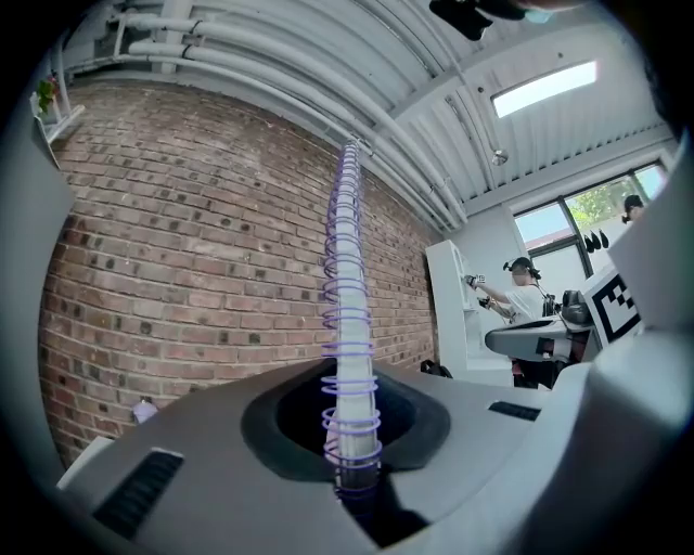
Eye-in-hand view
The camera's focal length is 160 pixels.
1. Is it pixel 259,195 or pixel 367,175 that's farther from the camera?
Pixel 367,175.
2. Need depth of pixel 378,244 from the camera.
112.4cm.
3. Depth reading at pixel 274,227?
65.7cm.
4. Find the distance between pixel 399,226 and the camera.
142.6cm.
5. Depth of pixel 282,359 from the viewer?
55.2cm.
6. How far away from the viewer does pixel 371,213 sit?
117.2cm.
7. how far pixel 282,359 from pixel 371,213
109.3cm.
